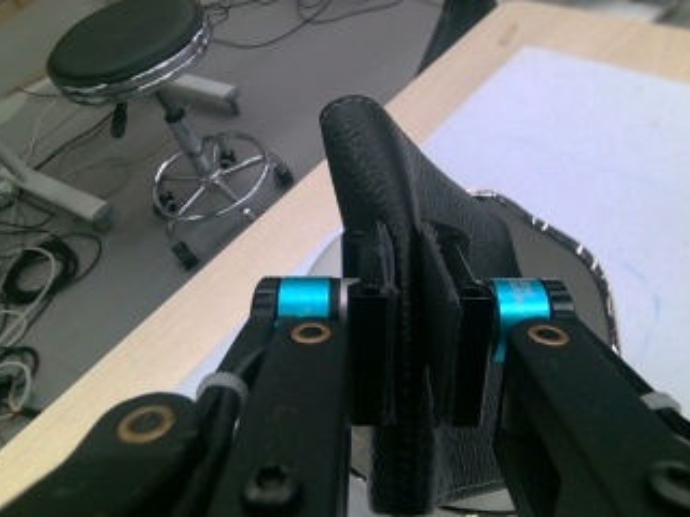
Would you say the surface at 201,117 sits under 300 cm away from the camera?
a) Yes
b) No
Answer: a
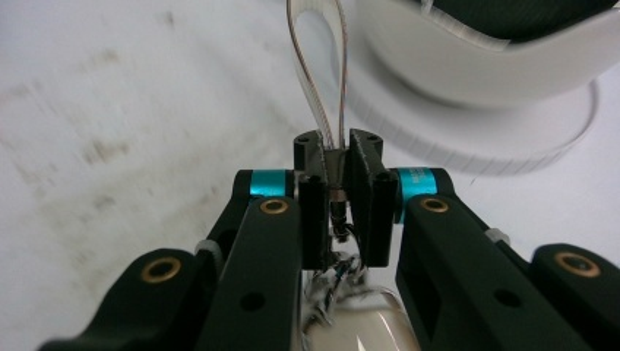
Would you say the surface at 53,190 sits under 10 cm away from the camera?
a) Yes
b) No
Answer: b
